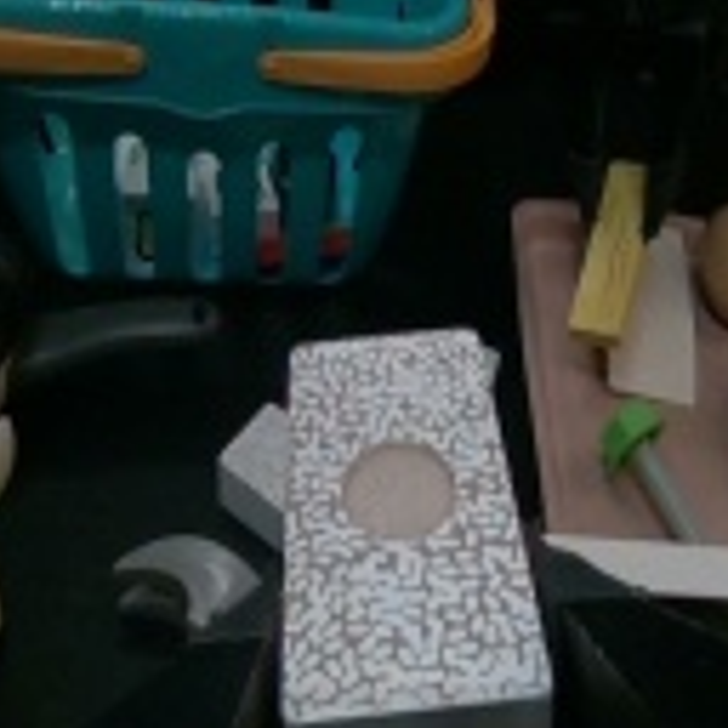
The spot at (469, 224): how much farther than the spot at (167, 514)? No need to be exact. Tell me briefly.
The gap is 15 centimetres.
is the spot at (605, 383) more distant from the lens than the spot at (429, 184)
no
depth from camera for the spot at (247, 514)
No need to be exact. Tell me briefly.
Depth: 38 centimetres.
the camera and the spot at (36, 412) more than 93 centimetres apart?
no
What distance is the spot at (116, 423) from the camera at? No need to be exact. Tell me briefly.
It's roughly 42 centimetres from the lens.
